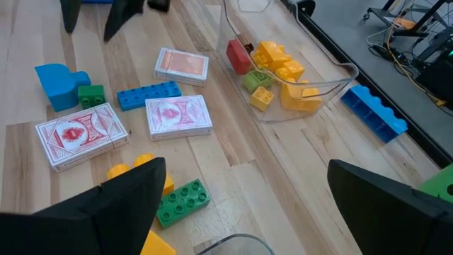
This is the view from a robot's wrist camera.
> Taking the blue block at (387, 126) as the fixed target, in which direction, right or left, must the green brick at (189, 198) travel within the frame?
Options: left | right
right
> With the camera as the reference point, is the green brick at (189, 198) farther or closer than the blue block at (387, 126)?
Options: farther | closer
closer
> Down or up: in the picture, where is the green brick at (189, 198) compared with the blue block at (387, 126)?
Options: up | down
down
